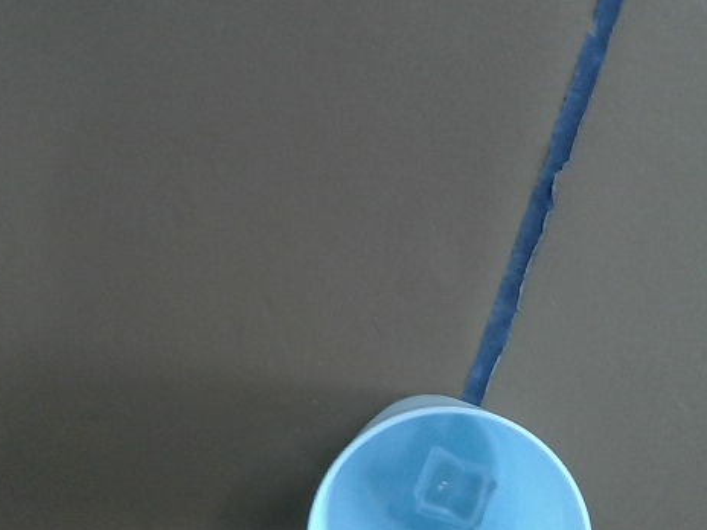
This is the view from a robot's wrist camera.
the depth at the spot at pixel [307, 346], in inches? 10.8 in.
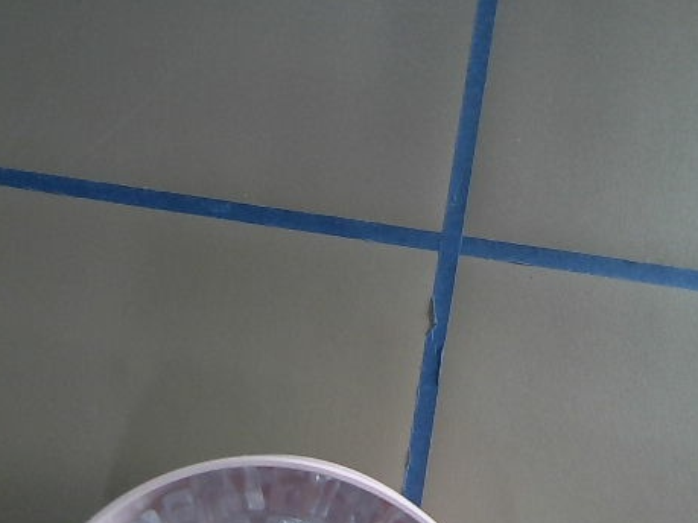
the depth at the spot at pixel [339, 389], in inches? 14.3 in.
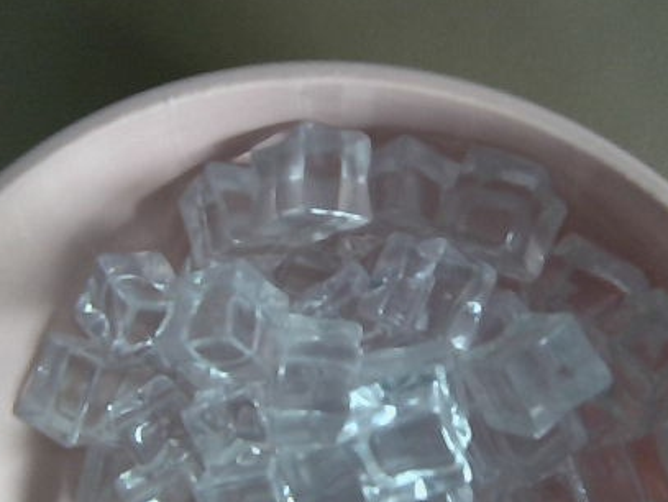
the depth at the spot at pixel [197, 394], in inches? 7.4 in.
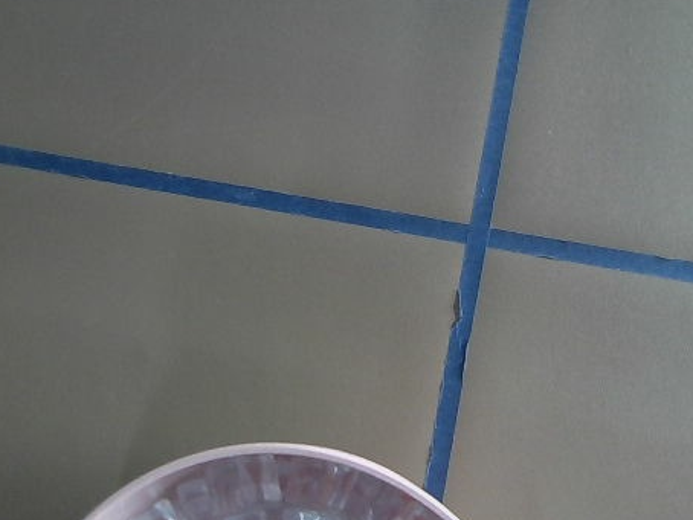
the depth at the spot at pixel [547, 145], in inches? 14.0 in.
